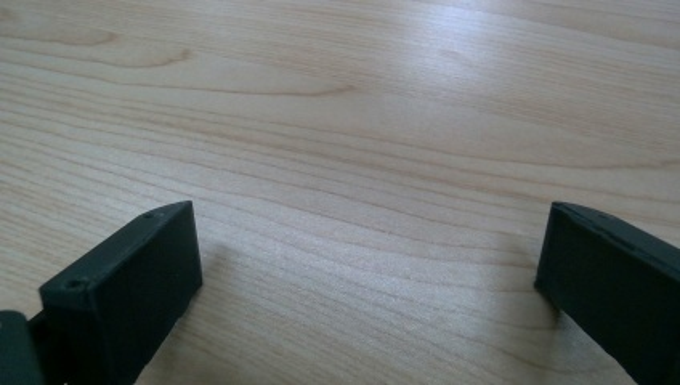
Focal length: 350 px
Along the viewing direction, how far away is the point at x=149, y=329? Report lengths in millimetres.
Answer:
That's 68 mm.
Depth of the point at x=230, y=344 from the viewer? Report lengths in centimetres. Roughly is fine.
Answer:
Estimated at 9 cm.
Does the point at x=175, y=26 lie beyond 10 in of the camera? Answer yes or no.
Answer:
No
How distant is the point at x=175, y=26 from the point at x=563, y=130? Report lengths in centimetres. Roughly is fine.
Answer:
Approximately 15 cm.
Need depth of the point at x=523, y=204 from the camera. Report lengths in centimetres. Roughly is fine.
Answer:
I'd say 11 cm.
